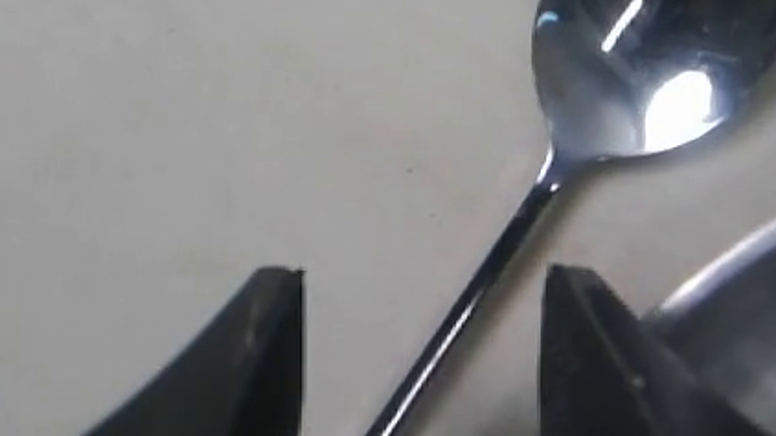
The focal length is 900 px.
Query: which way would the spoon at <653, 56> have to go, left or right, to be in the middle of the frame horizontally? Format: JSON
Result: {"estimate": "left"}
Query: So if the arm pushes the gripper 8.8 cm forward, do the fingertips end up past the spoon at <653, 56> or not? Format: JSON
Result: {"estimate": true}
